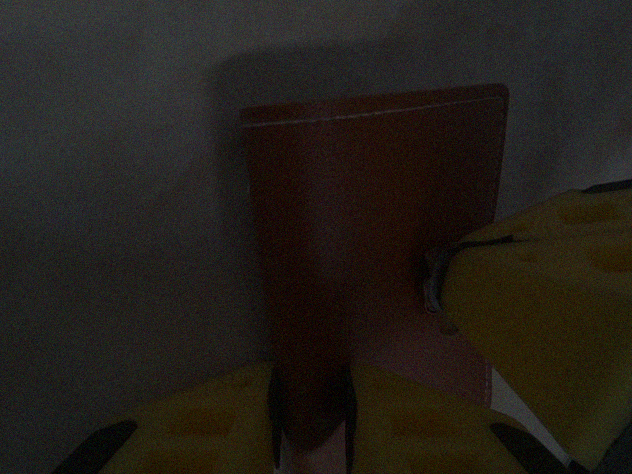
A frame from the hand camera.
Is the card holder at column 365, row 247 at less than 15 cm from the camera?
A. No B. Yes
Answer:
B
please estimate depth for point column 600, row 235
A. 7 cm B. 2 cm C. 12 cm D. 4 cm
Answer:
A
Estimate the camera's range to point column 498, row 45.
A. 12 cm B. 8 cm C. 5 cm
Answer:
A
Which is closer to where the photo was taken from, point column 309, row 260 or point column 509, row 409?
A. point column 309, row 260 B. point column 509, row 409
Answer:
A
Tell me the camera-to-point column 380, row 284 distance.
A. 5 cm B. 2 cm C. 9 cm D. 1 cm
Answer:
C
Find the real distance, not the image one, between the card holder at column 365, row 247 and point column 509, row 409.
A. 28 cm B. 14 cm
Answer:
B
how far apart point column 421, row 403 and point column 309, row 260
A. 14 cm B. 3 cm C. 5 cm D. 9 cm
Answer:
B
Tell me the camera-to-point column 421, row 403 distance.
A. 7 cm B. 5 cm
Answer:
A
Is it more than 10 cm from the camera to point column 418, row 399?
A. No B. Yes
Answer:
A
